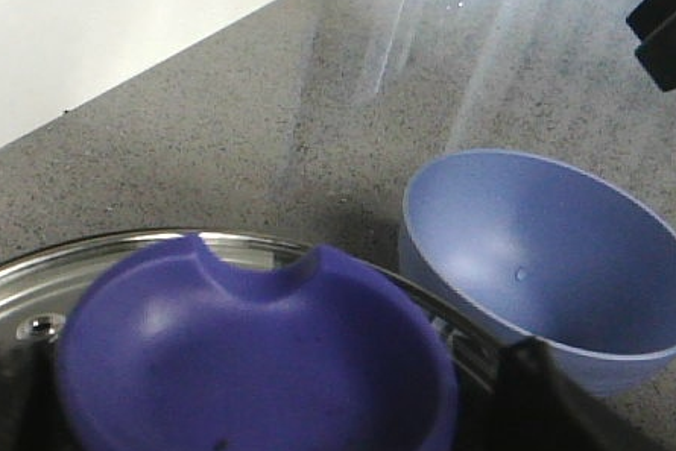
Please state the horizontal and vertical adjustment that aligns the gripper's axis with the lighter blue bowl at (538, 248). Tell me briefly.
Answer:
Shift 6.0in right and 4.4in down.
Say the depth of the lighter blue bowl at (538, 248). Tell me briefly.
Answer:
Looks like 16.9in.
